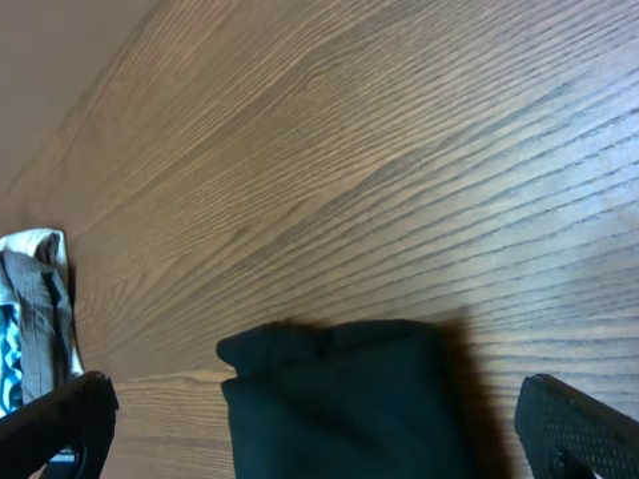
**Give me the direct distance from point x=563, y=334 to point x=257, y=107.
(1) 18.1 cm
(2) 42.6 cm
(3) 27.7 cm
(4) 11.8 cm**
3

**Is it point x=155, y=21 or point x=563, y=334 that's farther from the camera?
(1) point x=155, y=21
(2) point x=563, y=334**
1

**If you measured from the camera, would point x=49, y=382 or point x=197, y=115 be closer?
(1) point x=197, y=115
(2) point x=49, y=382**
1

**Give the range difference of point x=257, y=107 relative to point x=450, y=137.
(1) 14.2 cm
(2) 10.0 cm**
2

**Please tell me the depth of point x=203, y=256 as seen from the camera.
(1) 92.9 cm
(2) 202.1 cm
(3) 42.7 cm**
3

